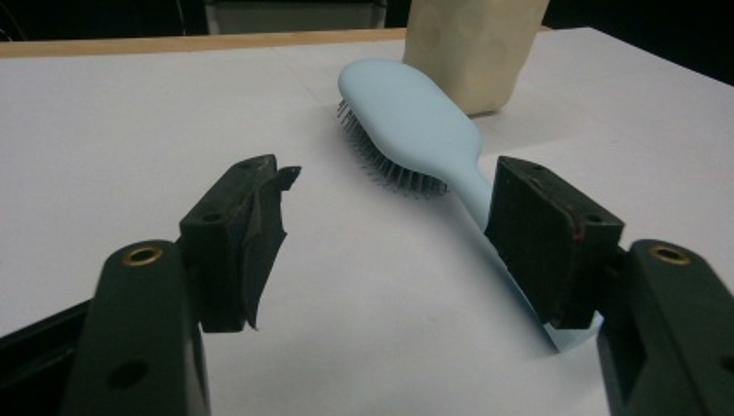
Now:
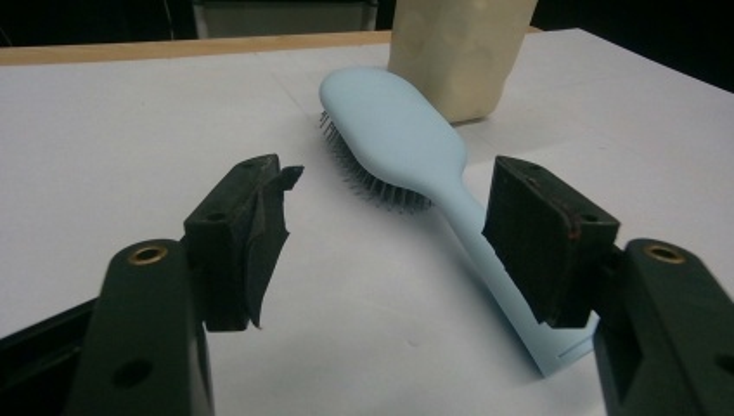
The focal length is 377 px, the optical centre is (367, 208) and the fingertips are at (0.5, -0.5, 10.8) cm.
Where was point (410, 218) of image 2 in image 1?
[426, 203]
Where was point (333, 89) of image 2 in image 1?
[351, 79]
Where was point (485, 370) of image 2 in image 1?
[501, 344]
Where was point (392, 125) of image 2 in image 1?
[409, 113]
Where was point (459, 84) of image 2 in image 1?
[474, 76]
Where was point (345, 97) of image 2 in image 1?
[363, 87]
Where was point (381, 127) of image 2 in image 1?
[399, 115]
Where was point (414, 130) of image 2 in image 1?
[431, 119]
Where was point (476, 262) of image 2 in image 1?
[491, 248]
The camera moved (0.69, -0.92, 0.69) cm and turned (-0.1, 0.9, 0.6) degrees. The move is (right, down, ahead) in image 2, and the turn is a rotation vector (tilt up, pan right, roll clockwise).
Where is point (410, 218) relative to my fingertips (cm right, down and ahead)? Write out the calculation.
Same point in image 1: (426, 203)
Lens distortion: small
Corrected for the turn = (426, 203) rotated by (0.1, -0.9, -0.6) degrees = (420, 202)
Disparity in y = 202 − 218 = -16 px
Pixels from centre = 202 − 208 = -6 px
Depth = (focal length × move down − pixels from centre × move ahead) / disparity = (377 × (-0.92) − (-6) × 0.69) / (-16) = (-346.84 − (-4.14)) / (-16) = -342.7 / (-16) = 21.4 cm
Right of the camera = (x − centre x) × depth / focal length = (410 − 367) × 21.4 / 377 = 2.4 cm
Down from the camera = (y − centre y) × depth / focal length = (218 − 208) × 21.4 / 377 = 0.6 cm
From the fingertips = (right, down, depth) − fingertips = (2.4, 0.6, 21.4) − (0.5, -0.5, 10.8) = (1.9, 1.1, 10.6) cm
Between the fingers? no
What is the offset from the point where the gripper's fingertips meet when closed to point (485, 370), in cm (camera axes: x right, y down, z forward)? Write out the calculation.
Same point in image 1: (501, 344)
Lens distortion: small
Corrected for the turn = (501, 344) rotated by (0.1, -0.9, -0.6) degrees = (496, 341)
Disparity in y = 341 − 370 = -29 px
Pixels from centre = 341 − 208 = 133 px
Depth = (focal length × move down − pixels from centre × move ahead) / disparity = (377 × (-0.92) − 133 × 0.69) / (-29) = (-346.84 − 91.77) / (-29) = -438.61 / (-29) = 15.1 cm
Right of the camera = (x − centre x) × depth / focal length = (485 − 367) × 15.1 / 377 = 4.7 cm
Down from the camera = (y − centre y) × depth / focal length = (370 − 208) × 15.1 / 377 = 6.5 cm
From the fingertips = (right, down, depth) − fingertips = (4.7, 6.5, 15.1) − (0.5, -0.5, 10.8) = (4.2, 7.0, 4.3) cm
Between the fingers? no
